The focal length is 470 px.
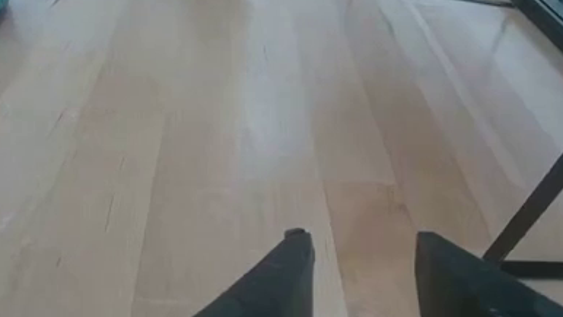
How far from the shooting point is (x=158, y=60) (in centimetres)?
35.4

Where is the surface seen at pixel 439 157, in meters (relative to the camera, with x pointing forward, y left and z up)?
(0.314, -0.108, 0.001)

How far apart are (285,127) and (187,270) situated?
0.129 metres

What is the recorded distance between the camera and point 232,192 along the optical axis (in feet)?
0.859

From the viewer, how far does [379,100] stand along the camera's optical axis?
358mm

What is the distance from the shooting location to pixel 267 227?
246 mm

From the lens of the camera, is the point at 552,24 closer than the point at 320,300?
No

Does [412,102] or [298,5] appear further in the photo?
[298,5]

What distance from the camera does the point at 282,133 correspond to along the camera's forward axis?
30.8cm

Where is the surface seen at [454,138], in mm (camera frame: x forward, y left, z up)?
(335, -126, 15)

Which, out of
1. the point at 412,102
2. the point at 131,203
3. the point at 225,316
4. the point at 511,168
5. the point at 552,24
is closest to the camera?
the point at 225,316

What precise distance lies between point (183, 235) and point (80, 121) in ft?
0.351

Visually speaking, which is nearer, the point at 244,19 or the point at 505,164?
the point at 505,164

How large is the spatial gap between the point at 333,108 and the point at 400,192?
8.8cm

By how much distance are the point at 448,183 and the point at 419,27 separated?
0.771ft

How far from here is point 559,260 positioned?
253mm

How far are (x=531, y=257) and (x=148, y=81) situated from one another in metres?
0.268

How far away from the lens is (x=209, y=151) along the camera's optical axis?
11.25 inches

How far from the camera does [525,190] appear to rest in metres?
0.300

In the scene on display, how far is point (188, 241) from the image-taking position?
0.232 m

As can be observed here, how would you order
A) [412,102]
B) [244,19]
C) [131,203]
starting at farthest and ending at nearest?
[244,19], [412,102], [131,203]

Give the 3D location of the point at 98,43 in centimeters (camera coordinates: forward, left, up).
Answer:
(36.1, 13.4, 8.4)

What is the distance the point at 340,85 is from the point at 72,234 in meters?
0.221
